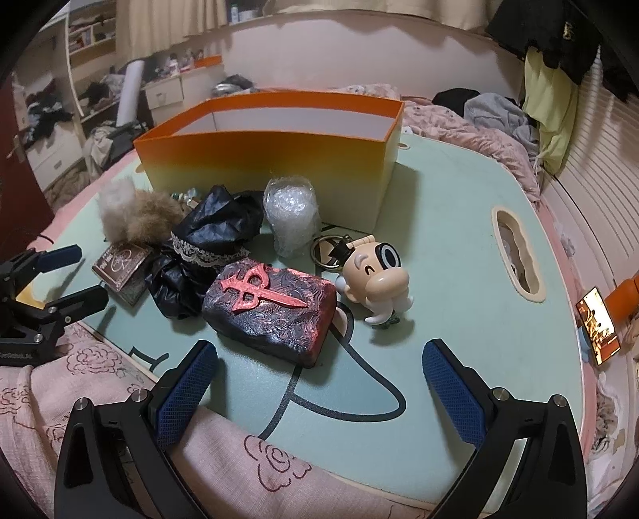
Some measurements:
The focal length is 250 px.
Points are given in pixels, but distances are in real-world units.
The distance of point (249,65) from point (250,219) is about 173.9 centimetres.
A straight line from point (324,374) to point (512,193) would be 28.4 centimetres long.
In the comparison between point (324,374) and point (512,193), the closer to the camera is point (324,374).
